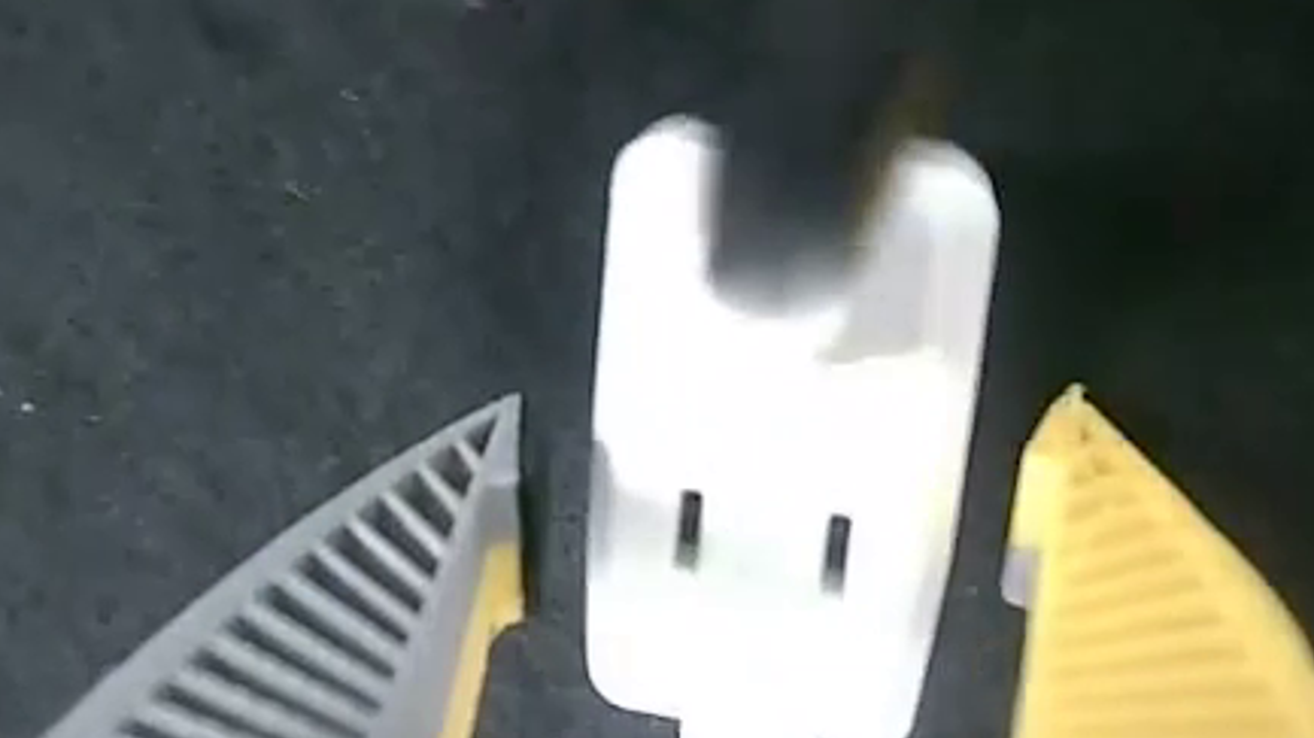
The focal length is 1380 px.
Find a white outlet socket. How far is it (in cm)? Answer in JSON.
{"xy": [775, 523], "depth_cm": 11.0}
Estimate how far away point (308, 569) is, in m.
0.10
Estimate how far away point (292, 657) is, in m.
0.09
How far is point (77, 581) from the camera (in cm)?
15.1
